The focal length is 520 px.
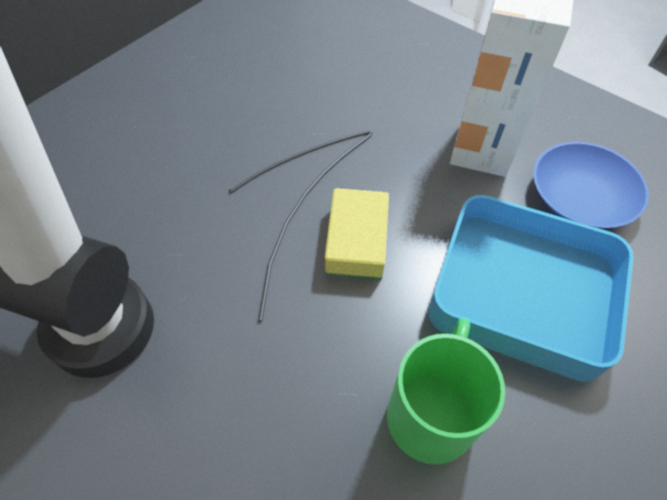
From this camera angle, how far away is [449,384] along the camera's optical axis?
0.508 m

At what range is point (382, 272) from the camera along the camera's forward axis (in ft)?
1.837

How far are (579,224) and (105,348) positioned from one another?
0.505 metres

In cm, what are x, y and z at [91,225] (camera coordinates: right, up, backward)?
(-28.6, 2.9, -61.5)

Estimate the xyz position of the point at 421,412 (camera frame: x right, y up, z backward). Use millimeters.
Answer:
(83, -154, -493)

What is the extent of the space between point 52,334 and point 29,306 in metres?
0.100

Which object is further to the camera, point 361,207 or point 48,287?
point 361,207

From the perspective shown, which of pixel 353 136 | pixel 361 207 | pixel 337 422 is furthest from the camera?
pixel 353 136

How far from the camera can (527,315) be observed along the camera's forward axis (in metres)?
0.550

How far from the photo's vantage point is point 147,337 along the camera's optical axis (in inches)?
20.80

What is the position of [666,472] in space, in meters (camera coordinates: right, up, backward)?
(0.300, -0.201, -0.468)

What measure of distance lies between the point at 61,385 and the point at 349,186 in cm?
38.3

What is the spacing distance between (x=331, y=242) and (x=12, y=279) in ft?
0.964

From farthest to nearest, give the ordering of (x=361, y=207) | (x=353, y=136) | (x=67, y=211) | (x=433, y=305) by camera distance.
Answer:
(x=353, y=136)
(x=361, y=207)
(x=433, y=305)
(x=67, y=211)

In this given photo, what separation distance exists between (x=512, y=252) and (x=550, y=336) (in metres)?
0.104

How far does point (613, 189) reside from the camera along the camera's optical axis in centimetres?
63.9

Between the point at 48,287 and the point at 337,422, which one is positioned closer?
the point at 48,287

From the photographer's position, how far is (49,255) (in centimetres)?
39.5

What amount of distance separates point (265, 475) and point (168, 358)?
0.153m

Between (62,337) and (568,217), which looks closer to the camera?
(62,337)

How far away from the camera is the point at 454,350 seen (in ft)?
1.476

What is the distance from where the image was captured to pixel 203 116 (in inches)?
28.18

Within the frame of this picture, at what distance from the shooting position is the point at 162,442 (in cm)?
48.1
